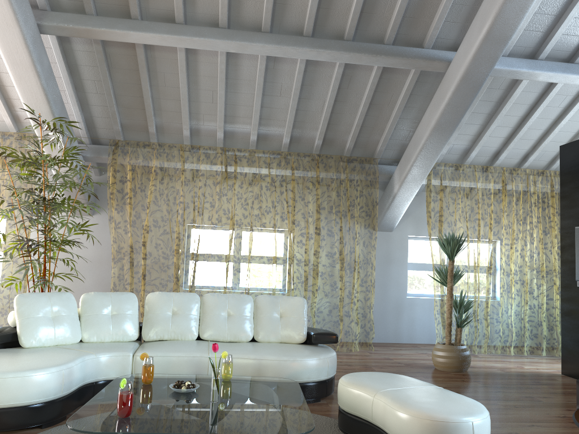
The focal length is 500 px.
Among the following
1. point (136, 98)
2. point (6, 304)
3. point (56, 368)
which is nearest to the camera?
point (56, 368)

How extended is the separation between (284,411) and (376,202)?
10.3 m

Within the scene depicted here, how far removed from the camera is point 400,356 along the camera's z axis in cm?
632

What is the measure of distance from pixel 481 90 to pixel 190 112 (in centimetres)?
346

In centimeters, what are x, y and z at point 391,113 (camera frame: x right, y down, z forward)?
(126, -128, 621)

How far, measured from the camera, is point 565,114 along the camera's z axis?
6.22 m

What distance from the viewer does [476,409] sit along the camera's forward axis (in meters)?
2.71

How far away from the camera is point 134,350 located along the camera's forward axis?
4023 mm

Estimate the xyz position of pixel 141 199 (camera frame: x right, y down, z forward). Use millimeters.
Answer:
(-3752, -450, 12676)

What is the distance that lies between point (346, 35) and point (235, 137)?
208 cm

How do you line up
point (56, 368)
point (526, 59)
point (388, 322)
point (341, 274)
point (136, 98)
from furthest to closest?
point (341, 274), point (388, 322), point (136, 98), point (526, 59), point (56, 368)

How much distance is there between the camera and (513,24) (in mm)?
4437

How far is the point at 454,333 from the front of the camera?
12.0 metres

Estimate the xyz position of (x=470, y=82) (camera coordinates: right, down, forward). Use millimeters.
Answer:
(1815, -1345, 5023)

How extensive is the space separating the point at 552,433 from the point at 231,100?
15.0 feet

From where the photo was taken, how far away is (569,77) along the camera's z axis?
17.7ft

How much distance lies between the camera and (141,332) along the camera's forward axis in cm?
443

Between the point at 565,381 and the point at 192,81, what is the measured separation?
5.17 meters

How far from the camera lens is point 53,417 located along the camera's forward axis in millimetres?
3199

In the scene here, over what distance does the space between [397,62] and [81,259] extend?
4.90m

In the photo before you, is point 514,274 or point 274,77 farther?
point 514,274

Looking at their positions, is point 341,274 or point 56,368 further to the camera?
point 341,274

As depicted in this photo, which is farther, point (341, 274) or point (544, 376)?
point (341, 274)
